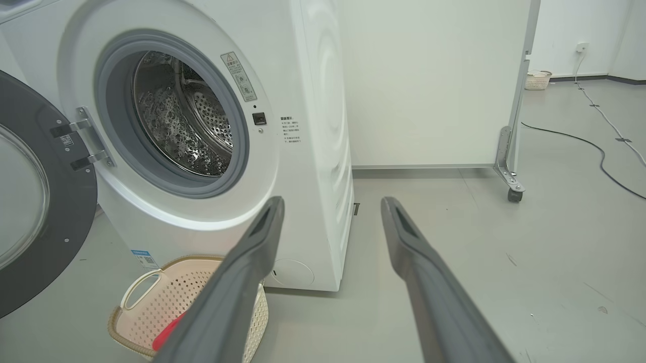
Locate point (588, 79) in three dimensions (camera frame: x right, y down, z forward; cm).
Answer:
(259.1, -113.3, 220.1)

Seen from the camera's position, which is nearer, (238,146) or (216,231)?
(238,146)

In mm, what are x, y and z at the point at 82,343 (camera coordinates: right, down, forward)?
(-636, 394, 628)

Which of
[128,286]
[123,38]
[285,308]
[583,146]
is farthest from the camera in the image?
[583,146]

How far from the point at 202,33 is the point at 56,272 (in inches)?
21.87

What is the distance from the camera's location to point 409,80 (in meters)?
0.906

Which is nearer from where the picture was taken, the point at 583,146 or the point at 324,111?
the point at 324,111

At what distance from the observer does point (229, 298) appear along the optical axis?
65 mm

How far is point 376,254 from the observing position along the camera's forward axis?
2.538 feet

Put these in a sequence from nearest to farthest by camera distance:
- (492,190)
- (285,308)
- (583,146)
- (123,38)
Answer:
1. (123,38)
2. (285,308)
3. (492,190)
4. (583,146)

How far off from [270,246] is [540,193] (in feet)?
3.886

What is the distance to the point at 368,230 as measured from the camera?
0.878 metres

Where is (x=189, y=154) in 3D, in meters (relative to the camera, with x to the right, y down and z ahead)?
(-0.330, -0.110, 0.627)

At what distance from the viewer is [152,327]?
57.4 centimetres

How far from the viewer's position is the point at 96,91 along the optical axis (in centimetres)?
48.8

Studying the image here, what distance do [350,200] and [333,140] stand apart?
340mm

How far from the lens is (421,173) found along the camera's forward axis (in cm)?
116.5

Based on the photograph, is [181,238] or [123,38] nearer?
[123,38]

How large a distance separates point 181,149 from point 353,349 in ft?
2.057

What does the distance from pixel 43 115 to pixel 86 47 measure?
15.9 cm

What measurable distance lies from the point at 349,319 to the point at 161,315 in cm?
46.6

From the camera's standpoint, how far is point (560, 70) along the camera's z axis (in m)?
2.325

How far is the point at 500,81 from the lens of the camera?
845 mm
